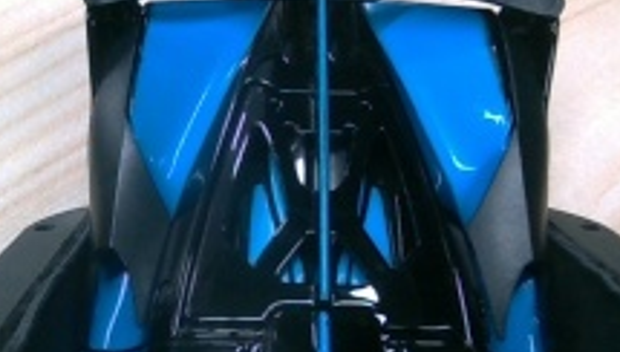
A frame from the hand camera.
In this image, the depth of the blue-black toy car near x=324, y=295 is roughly 73mm.
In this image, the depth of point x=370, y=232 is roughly 78mm.
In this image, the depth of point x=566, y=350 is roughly 81mm.
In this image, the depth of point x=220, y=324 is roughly 71mm.
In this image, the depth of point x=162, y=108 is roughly 80mm.
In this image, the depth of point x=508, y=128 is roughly 83mm.
